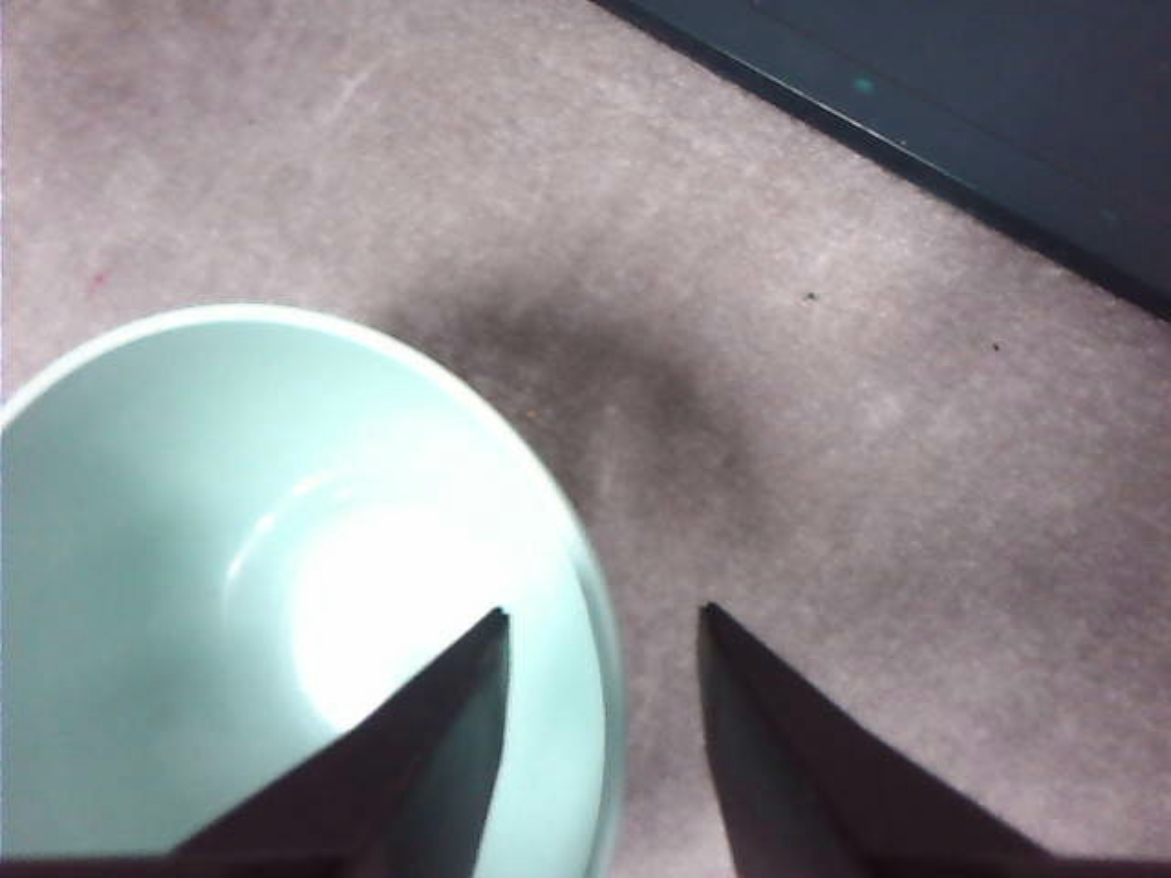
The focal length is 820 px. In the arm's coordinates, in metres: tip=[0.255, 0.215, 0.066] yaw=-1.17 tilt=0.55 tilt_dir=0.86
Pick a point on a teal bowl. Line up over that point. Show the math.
Teal bowl: pixel (266, 507)
Spot straight below the gripper: (606, 634)
Gap right in the picture ≈ -0.077 m
Gap up in the picture ≈ 0.020 m
Picture right, in the arm's axes = (cos(yaw), sin(yaw)) = (cos(-1.17), sin(-1.17)) = (0.390, -0.921)
Picture up, in the arm's axes = (-sin(yaw), cos(yaw)) = (0.921, 0.390)
Move = gap right * picture right + gap up * picture up = -0.077 * (0.390, -0.921) + 0.020 * (0.921, 0.390) = (-0.012, 0.079) m
Goal = tip + move = (0.255, 0.215) + (-0.012, 0.079) = (0.243, 0.294) m
Length of the move = sqrt((-0.012)^2 + 0.079^2) = 0.080 m
Lined up before moving (within 0.02 m)? 0.080 >= 0.02, so no
